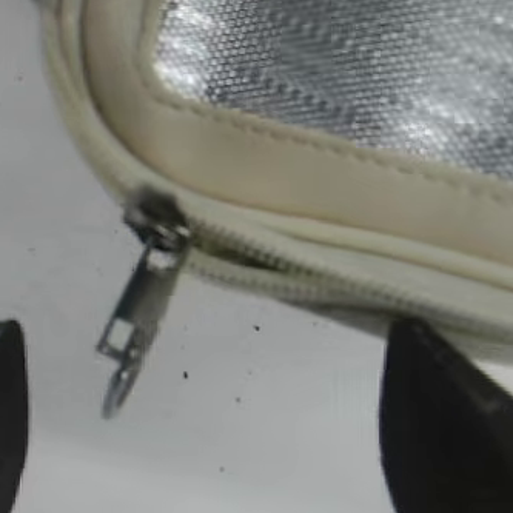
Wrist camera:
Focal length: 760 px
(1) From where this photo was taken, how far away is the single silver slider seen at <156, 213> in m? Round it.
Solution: 0.12 m
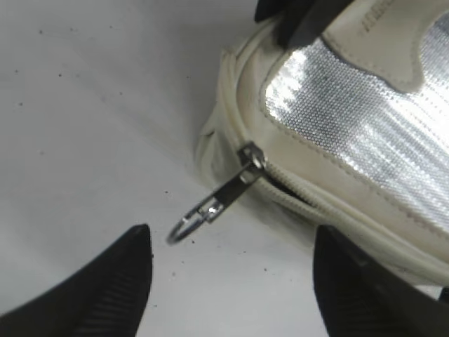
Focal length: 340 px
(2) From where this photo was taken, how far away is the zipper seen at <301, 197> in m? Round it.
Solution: 0.12 m
